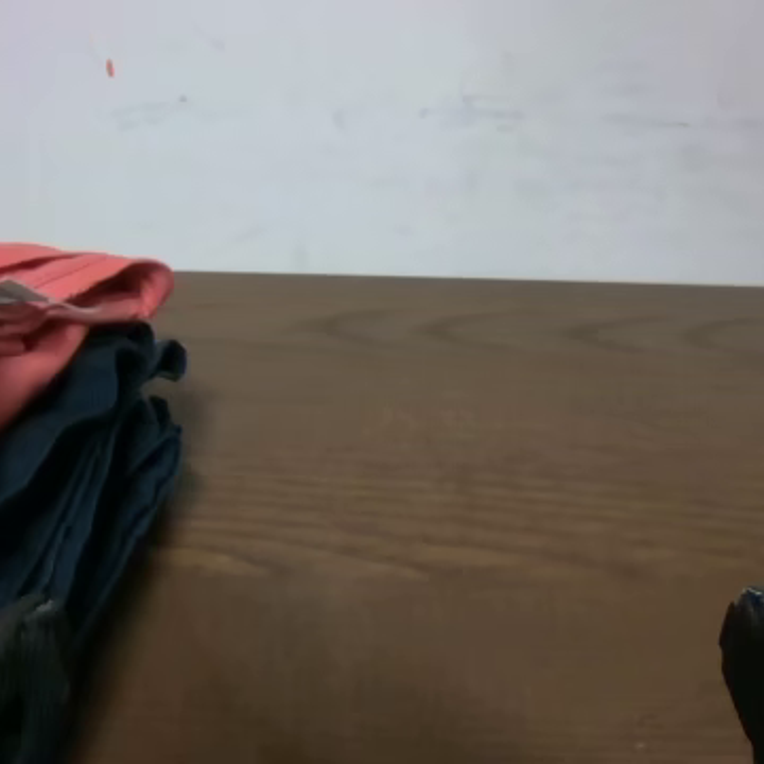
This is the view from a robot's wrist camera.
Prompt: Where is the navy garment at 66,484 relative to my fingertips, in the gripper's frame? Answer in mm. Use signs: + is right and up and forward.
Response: -120, -69, 135

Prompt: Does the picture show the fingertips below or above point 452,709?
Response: above

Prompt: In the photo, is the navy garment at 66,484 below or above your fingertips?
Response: above

